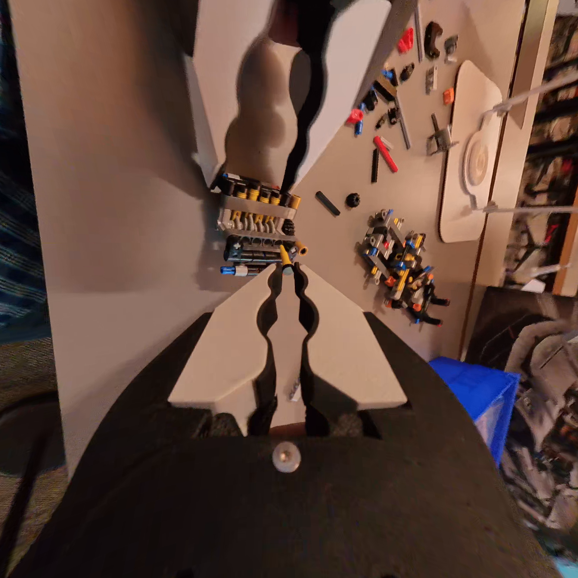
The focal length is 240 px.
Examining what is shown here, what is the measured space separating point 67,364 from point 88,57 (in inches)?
6.01

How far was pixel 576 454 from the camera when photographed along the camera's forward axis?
1.232ft

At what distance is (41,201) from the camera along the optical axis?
0.11m

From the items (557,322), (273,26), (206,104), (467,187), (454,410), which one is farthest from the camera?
(557,322)

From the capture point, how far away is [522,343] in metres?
0.46

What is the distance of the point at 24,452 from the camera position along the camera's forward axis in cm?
66.4

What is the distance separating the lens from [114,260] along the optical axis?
0.440 feet

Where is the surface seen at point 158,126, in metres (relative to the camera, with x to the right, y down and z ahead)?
(-0.073, -0.091, 0.136)

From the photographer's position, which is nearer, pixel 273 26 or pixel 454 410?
pixel 454 410

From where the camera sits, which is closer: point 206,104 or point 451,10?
point 206,104

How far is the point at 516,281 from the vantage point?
3.48m

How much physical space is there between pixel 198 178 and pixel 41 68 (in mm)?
75

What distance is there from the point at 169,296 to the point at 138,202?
2.23 inches

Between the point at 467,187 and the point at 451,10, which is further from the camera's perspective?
the point at 467,187

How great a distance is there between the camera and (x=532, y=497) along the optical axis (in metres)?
0.40

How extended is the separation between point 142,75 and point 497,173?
56.7 centimetres

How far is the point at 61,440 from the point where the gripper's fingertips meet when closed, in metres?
1.00

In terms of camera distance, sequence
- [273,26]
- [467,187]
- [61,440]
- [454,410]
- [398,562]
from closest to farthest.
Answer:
1. [398,562]
2. [454,410]
3. [273,26]
4. [467,187]
5. [61,440]

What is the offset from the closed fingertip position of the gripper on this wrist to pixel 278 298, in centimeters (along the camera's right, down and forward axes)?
(-1.0, 2.3, 5.3)

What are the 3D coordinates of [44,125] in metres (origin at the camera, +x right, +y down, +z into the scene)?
(-0.112, -0.074, 0.111)

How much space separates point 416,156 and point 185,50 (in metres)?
0.28

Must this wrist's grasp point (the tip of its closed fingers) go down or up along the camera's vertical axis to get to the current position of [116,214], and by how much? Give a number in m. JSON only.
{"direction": "up", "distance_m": 0.025}

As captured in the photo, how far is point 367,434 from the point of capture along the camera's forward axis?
0.06 m

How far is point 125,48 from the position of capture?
0.12 metres

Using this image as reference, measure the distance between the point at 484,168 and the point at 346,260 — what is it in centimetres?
32.0

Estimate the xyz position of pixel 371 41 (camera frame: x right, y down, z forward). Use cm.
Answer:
(3.8, -11.5, 11.2)

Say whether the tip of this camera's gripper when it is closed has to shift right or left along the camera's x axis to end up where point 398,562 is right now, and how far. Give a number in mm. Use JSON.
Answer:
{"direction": "right", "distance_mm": 16}
